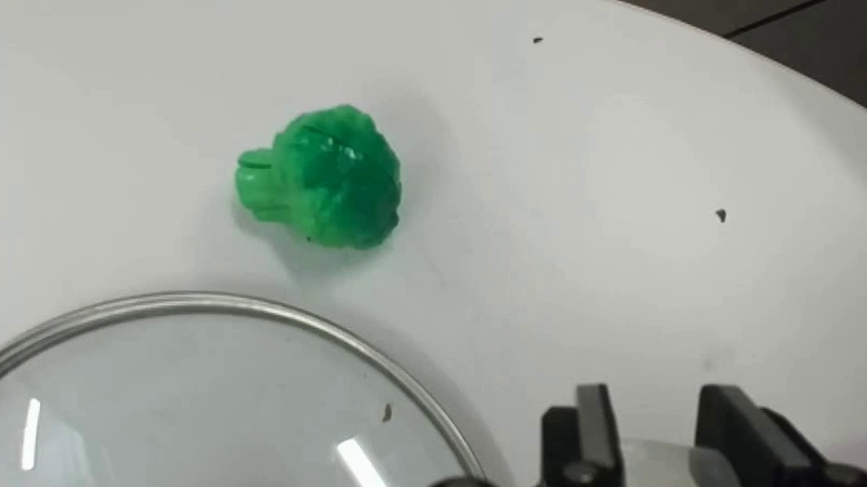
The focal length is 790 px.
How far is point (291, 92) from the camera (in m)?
0.339
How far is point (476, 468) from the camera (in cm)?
30.3
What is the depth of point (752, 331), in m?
0.322
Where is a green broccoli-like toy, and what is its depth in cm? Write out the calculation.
Location: (315, 183)
Endpoints: (285, 129), (365, 248)
Apparent span = √((365 − 285)² + (248 − 129)²) = 143 px
True span ≈ 5.0 cm
Distance from the camera = focal length × true span ÷ apparent span = 790 × 5.0 ÷ 143 = 27.6 cm
